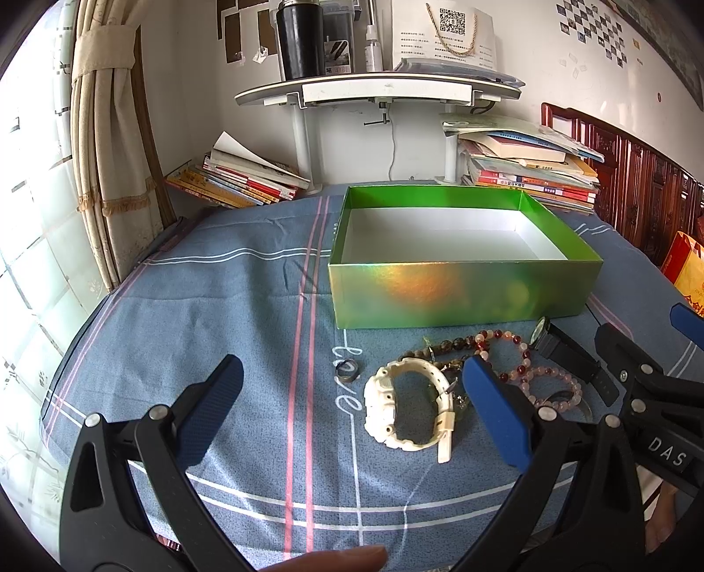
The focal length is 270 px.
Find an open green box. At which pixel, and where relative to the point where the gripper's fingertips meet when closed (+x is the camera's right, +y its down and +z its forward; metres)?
[462, 295], offset (0.095, -0.021, 0.086)

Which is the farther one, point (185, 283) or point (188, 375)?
point (185, 283)

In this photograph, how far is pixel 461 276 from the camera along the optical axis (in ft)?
0.670

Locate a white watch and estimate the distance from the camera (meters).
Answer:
(409, 409), 0.181 meters

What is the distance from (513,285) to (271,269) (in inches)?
11.24

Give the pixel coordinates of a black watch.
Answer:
(568, 352)

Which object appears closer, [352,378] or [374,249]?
[352,378]

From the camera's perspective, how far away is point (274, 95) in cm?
31.9

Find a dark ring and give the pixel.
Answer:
[346,370]

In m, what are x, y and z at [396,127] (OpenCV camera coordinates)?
(0.110, -0.371, 0.582)

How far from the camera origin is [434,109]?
1.773ft

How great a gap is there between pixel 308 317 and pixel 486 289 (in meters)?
0.172

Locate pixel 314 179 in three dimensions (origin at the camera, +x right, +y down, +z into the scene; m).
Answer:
(-0.095, -0.258, 0.662)

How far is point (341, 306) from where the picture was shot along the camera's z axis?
0.234m

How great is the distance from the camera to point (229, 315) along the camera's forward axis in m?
0.278

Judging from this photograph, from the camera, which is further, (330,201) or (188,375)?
(330,201)

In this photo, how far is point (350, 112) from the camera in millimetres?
561

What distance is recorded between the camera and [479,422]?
0.534 ft

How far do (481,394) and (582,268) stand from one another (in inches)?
8.04

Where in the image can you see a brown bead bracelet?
[445, 348]

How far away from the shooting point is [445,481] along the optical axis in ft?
0.433

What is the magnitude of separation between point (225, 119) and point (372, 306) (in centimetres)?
63.0
